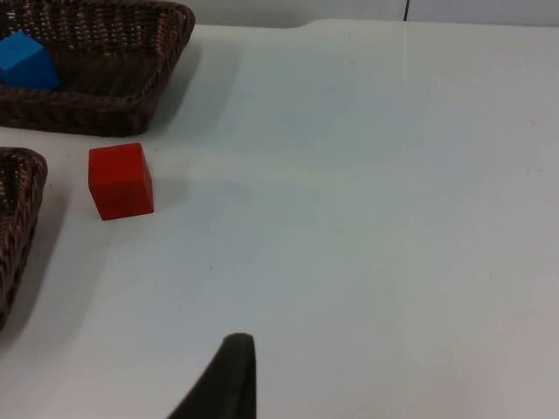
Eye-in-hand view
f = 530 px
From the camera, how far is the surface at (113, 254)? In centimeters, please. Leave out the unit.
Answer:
47.8
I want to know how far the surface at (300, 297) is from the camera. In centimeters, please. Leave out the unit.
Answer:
44.3
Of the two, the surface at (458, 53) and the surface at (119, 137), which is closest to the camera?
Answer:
surface at (119, 137)
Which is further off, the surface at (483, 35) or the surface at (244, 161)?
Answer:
surface at (483, 35)
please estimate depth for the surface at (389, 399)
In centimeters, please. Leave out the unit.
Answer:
38.5
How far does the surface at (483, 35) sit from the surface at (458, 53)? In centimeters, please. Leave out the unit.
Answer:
5.8
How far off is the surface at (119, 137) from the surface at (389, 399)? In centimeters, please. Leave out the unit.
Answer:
38.8
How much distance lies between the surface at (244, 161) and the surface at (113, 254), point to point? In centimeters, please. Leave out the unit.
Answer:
16.3
